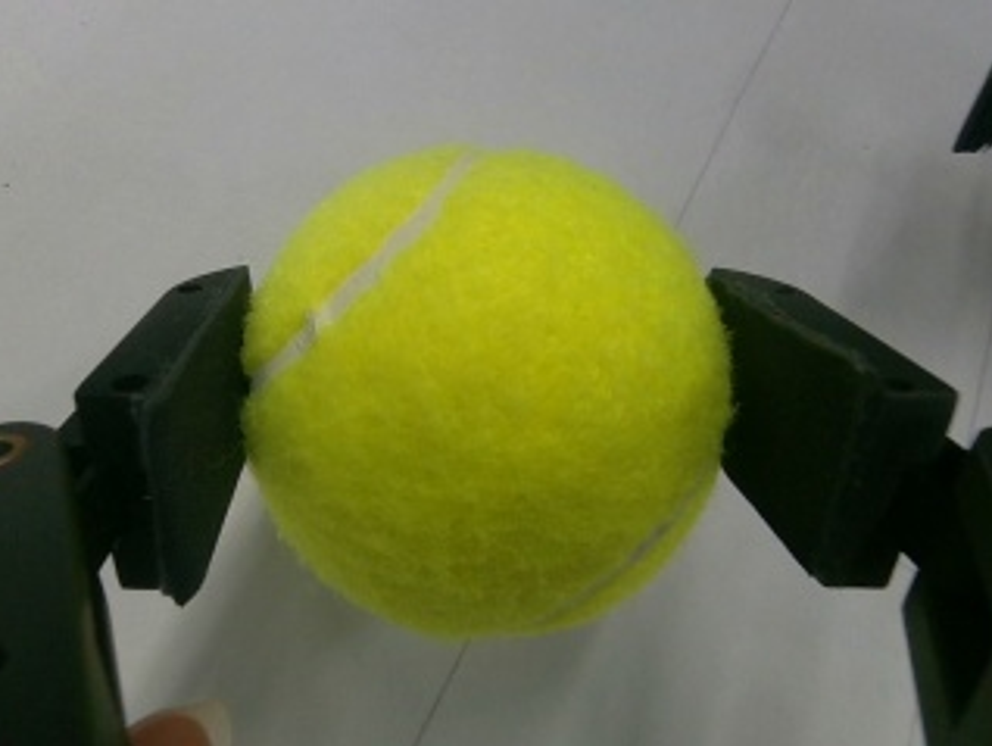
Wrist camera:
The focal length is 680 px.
Determine whether the yellow-green tennis ball at (485, 413) is narrower than 6.2in.
Answer: Yes
Give me the range from the camera to the yellow-green tennis ball at (485, 413). [inches]
Answer: 3.1in
